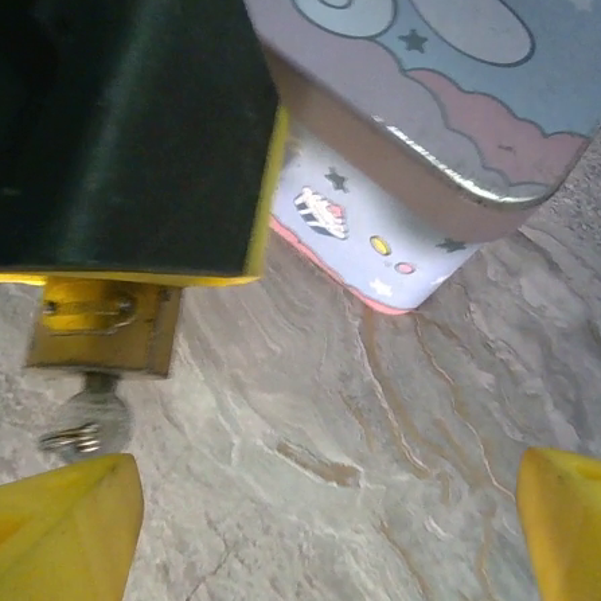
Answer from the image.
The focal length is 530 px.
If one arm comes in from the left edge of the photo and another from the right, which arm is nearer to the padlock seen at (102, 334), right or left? left
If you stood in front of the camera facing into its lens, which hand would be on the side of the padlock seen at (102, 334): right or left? right
